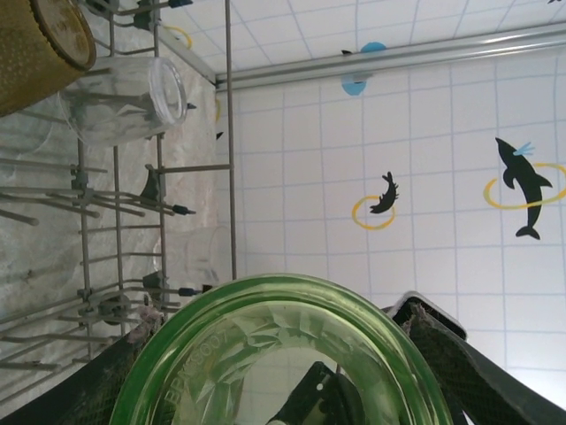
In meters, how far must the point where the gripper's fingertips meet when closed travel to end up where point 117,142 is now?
0.272

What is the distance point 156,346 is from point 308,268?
0.629 metres

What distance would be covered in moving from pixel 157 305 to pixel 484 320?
569 mm

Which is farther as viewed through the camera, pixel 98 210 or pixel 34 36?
pixel 98 210

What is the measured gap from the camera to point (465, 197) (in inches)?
24.90

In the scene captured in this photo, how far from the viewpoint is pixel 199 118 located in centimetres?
61.2

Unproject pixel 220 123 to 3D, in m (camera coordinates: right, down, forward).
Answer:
(-0.125, -0.184, 0.705)

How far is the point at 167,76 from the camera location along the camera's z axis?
28.5 centimetres

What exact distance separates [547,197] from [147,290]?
25.96 inches

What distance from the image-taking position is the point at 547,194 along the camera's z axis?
59.8 centimetres

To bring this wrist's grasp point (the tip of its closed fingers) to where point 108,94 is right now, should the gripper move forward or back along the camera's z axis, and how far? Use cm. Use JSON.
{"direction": "forward", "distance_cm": 17.0}

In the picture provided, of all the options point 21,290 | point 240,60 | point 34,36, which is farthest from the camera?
point 240,60

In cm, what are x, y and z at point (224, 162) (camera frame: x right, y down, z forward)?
(-11.8, -10.6, 71.2)

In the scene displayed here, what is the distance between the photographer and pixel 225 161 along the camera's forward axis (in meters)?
0.716

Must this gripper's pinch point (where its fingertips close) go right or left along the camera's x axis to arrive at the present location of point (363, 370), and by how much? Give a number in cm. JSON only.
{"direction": "right", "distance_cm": 2.1}

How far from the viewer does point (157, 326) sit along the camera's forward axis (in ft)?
0.287

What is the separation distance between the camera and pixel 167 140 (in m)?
0.515

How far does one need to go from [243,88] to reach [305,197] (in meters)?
0.267

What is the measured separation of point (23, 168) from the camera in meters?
0.298

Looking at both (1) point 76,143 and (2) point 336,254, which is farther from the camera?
(2) point 336,254

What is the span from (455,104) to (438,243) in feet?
0.850

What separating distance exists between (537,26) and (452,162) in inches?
10.04

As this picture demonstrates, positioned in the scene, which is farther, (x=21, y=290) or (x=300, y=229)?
(x=300, y=229)

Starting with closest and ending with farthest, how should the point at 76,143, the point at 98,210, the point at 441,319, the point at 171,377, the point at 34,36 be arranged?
the point at 171,377, the point at 34,36, the point at 441,319, the point at 76,143, the point at 98,210

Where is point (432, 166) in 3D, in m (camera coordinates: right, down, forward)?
(0.282, -0.090, 0.648)

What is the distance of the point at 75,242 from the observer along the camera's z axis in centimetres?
34.9

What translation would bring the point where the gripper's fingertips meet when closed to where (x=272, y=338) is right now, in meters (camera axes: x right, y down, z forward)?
(-0.004, 0.003, 0.004)
